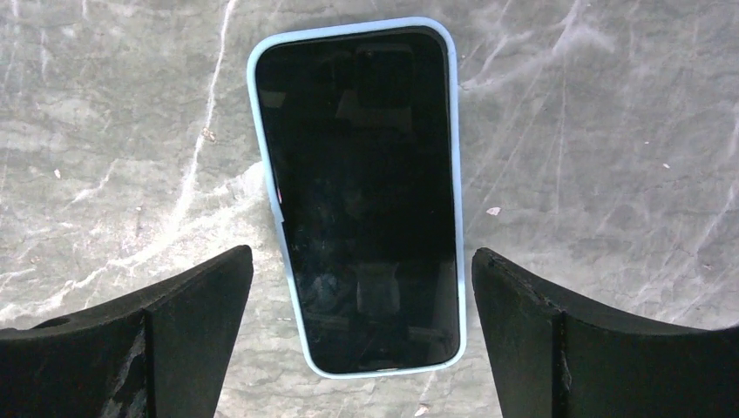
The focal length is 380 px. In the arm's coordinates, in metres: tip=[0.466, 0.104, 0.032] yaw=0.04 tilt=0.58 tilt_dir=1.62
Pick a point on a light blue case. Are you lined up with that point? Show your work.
Light blue case: at (409, 22)
Where the gripper would land: (363, 244)
Offset right in the image ≈ 0.017 m
Offset up in the image ≈ 0.084 m
Image right, in the arm's axes = (cos(yaw), sin(yaw)) = (cos(0.04), sin(0.04)) = (0.999, 0.040)
Image up, in the arm's axes = (-sin(yaw), cos(yaw)) = (-0.040, 0.999)
Move = offset right × image right + offset up × image up = 0.017 × (0.999, 0.040) + 0.084 × (-0.040, 0.999) = (0.014, 0.085) m
New position = tip + move = (0.466, 0.104) + (0.014, 0.085) = (0.480, 0.189) m
Distance to move = √(0.014² + 0.085²) = 0.086 m
Lined up (within 0.02 m)? 0.086 ≥ 0.02, so no
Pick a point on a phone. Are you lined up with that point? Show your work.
Phone: at (352, 83)
Where the gripper would land: (363, 244)
Offset right in the image ≈ -0.003 m
Offset up in the image ≈ 0.064 m
Image right, in the arm's axes = (cos(yaw), sin(yaw)) = (cos(0.04), sin(0.04)) = (0.999, 0.040)
Image up, in the arm's axes = (-sin(yaw), cos(yaw)) = (-0.040, 0.999)
Move = offset right × image right + offset up × image up = -0.003 × (0.999, 0.040) + 0.064 × (-0.040, 0.999) = (-0.006, 0.064) m
New position = tip + move = (0.466, 0.104) + (-0.006, 0.064) = (0.460, 0.168) m
Distance to move = √((-0.006)² + 0.064²) = 0.064 m
Lined up (within 0.02 m)? 0.064 ≥ 0.02, so no
